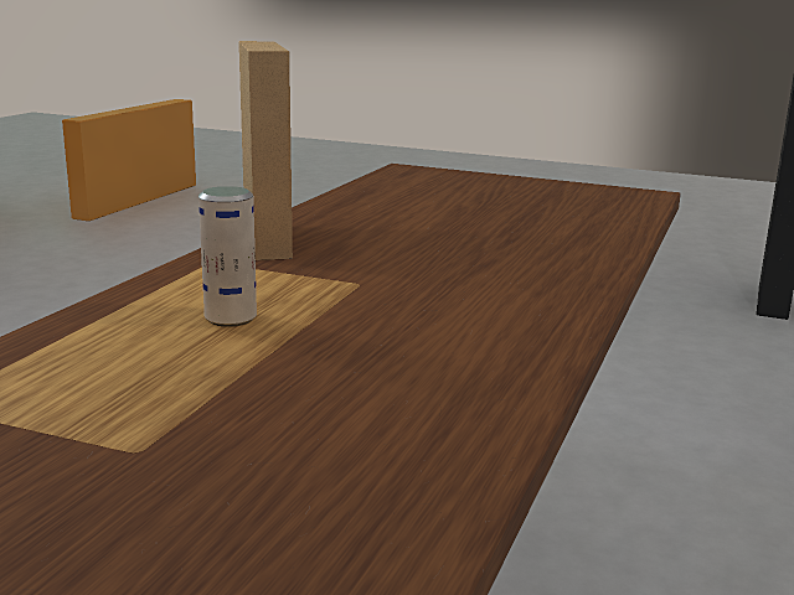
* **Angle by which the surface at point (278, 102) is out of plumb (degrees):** 0 deg
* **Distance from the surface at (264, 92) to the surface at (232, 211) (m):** 0.248 m
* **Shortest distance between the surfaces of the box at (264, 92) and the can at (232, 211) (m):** 0.178 m
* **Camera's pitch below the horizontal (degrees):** 19 deg
